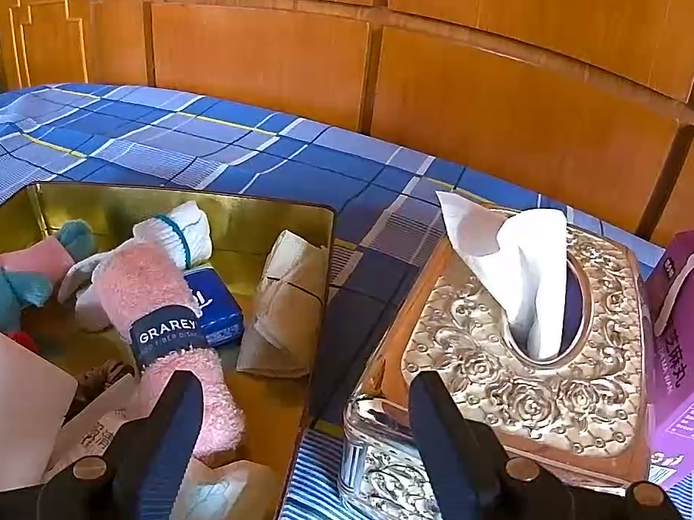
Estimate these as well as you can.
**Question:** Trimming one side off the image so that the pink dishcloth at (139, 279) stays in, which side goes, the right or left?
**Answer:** right

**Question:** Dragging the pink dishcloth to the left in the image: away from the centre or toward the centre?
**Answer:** away from the centre

